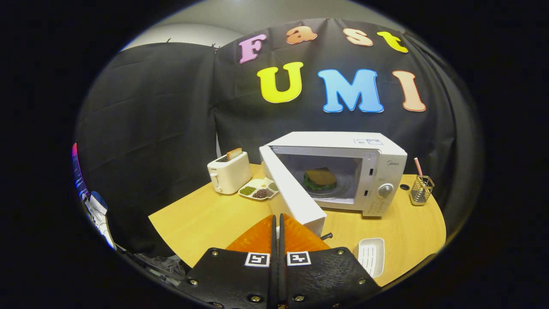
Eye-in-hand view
**The spot at (201, 216) and the spot at (233, 58): which of them is farther from the lens?**
the spot at (233, 58)

**Less than 0.23 m from the camera: is that where the spot at (249, 211) is?**
no

**farther from camera: the spot at (193, 248) than the spot at (222, 100)?**
no

**Depth to the spot at (301, 85), please. Give it in m. Round it.**
0.70 m

